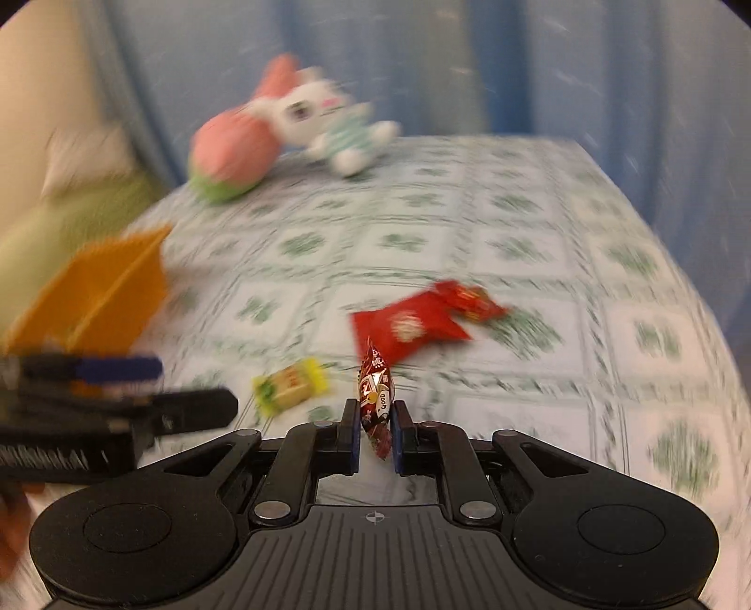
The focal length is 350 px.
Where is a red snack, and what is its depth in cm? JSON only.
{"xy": [473, 301], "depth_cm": 21.1}
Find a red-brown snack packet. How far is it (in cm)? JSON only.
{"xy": [374, 377], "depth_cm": 14.3}
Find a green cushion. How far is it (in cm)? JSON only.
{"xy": [92, 204], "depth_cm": 96.8}
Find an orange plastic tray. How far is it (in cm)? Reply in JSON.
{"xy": [87, 295], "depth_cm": 35.4}
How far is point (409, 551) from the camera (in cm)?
4.7
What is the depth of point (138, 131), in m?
1.010
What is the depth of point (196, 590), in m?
0.034
